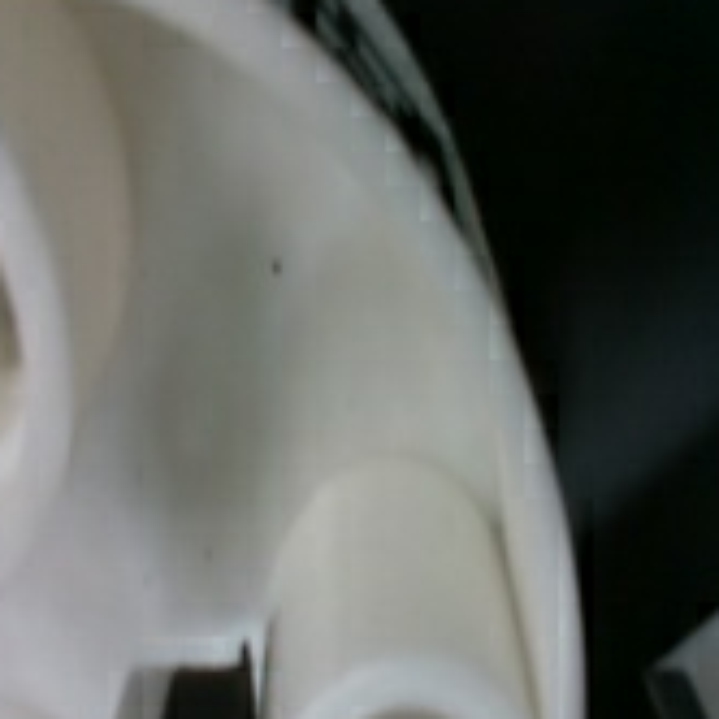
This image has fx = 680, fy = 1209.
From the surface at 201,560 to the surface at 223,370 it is 1.6 centimeters.
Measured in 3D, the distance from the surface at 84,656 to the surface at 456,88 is 6.4 centimeters.
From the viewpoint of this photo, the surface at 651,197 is 8.5 centimeters away.
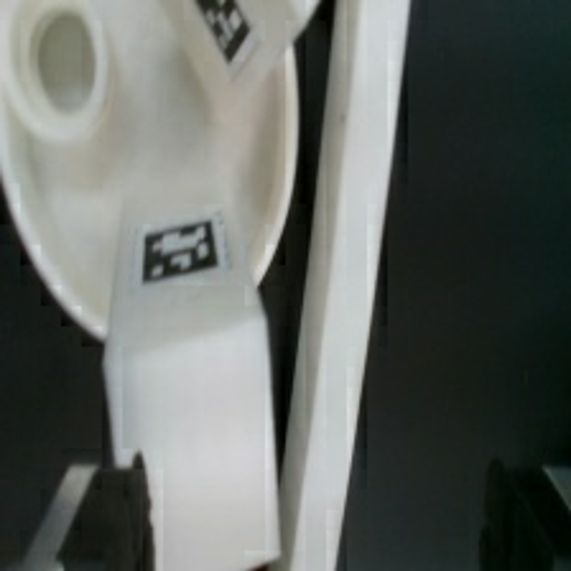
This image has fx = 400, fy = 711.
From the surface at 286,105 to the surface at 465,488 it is 16.4 centimeters.
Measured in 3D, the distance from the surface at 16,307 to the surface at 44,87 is 5.2 centimeters.
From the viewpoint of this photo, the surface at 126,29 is 15.2 centimeters away.
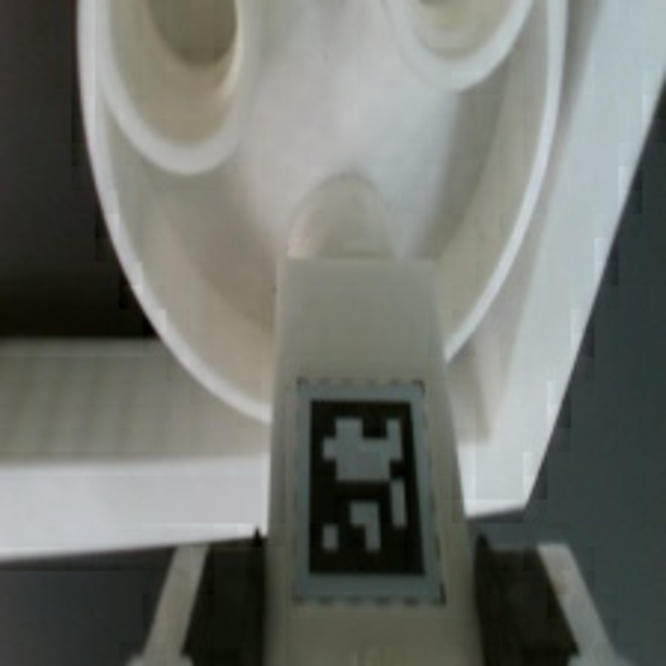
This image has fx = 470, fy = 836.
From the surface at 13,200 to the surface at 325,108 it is 8.8 centimeters.
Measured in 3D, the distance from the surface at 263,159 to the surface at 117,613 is 13.5 centimeters.
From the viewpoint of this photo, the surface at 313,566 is 8.2 centimeters away.
